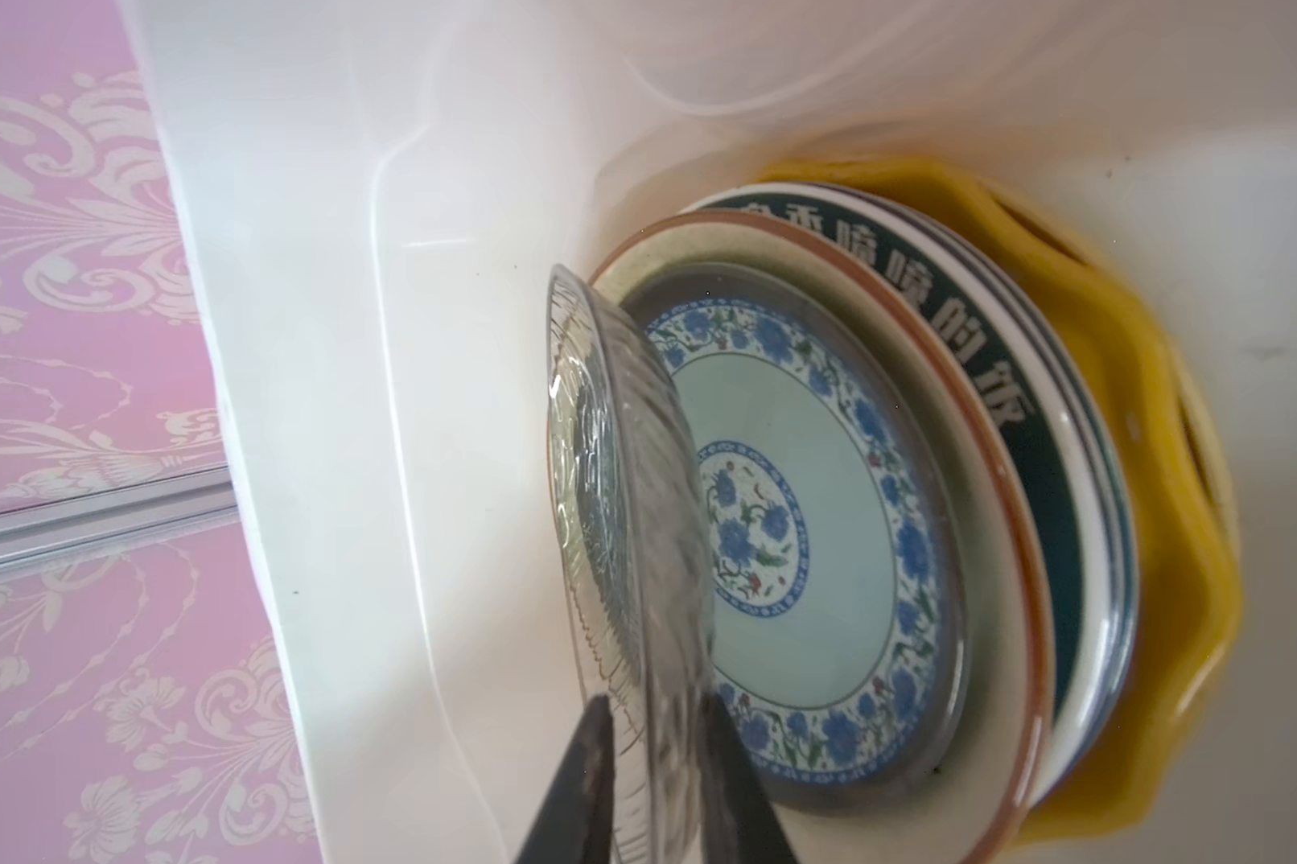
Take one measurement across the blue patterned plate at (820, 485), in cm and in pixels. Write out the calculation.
Real span ≈ 13.1 cm
Edge pixels: (750, 268), (879, 788)
Span in the image = √((879 - 750)² + (788 - 268)²) = 536 px
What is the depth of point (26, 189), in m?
0.210
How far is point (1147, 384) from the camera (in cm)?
10.4
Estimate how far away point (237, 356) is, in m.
0.169
